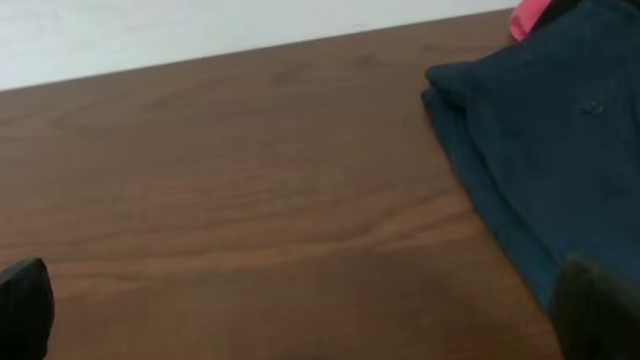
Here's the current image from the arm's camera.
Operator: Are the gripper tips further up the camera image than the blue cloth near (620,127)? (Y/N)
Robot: N.
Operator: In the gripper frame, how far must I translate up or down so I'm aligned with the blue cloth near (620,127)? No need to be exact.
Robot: 0.10m down.
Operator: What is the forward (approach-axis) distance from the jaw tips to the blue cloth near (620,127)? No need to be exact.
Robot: 0.27m.
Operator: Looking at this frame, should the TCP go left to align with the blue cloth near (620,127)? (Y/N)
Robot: N
